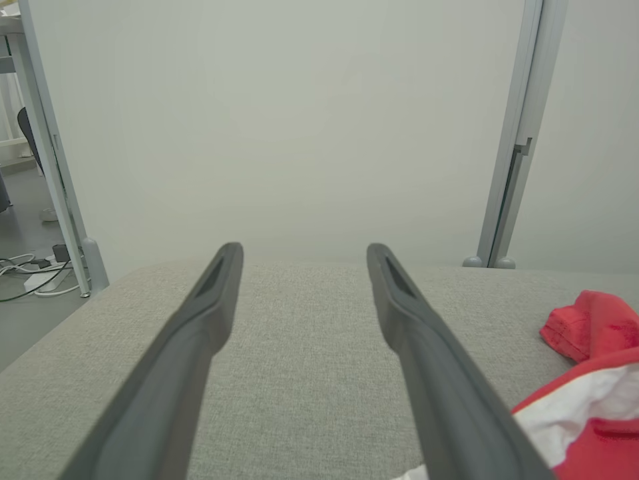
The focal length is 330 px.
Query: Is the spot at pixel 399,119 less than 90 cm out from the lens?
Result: Yes.
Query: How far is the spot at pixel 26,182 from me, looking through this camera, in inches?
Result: Roughly 88.9 in.
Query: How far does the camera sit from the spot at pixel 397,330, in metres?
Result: Roughly 0.080 m.
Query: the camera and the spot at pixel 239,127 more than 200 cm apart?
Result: No.
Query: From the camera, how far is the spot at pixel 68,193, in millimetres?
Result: Roughly 812 mm.
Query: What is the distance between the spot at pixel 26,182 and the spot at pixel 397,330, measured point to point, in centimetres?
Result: Roughly 308.3 cm.
